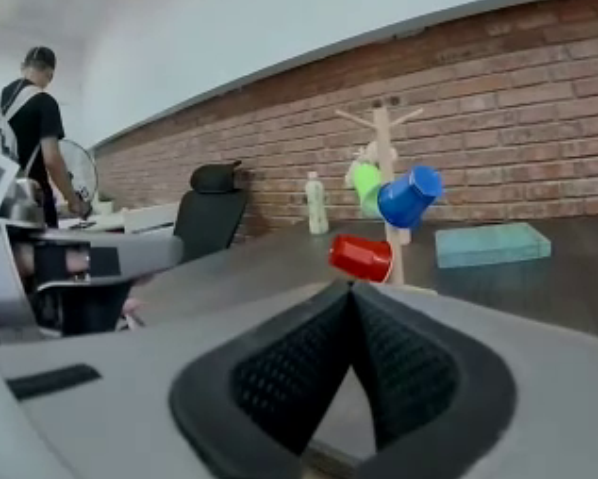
Operator: Give me the difference in range between the spot at pixel (x=270, y=195) and the spot at pixel (x=487, y=119), the first being farther.
Robot: 72.1 cm
Operator: Give me the difference in range between the spot at pixel (x=344, y=151) and the spot at pixel (x=589, y=148), the first being farther.
Robot: 54.3 cm
Operator: Give me the difference in range between the spot at pixel (x=199, y=104) and the spot at pixel (x=423, y=31), the first being farther.
Robot: 95.2 cm
Operator: Distance, the spot at pixel (x=270, y=195) to the spot at pixel (x=344, y=151)?
Robot: 48.6 cm
